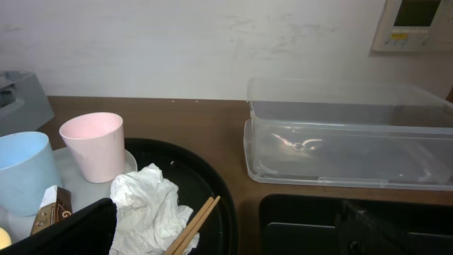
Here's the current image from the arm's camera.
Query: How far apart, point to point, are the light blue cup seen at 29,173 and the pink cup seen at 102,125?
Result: Straight line: 111 mm.
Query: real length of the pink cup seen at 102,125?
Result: Roughly 100 mm.
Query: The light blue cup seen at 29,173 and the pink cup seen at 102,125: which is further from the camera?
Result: The more distant is the pink cup.
